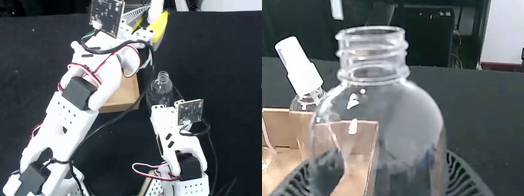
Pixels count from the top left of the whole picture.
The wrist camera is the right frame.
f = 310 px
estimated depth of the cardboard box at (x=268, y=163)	0.321 m
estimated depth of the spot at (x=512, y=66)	1.550 m
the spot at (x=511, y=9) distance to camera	1.465 m
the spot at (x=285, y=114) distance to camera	0.332 m
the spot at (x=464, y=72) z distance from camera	0.436 m
